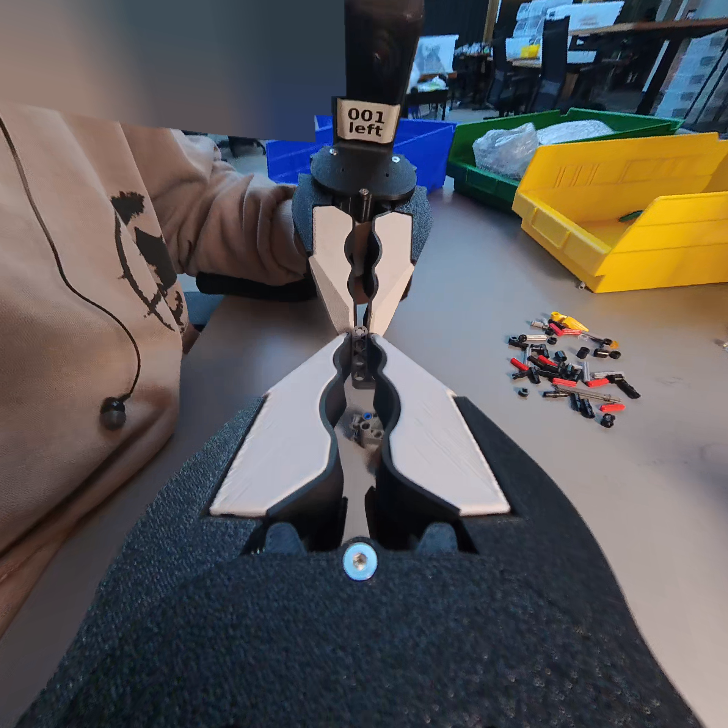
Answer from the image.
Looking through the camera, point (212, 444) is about 3.1 in away.
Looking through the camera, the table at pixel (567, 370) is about 10.0 in away.
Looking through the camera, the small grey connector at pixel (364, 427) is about 8.2 in away.
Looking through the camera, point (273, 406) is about 3.6 in away.
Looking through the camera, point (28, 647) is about 5.9 in away.
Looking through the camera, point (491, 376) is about 10.2 in away.
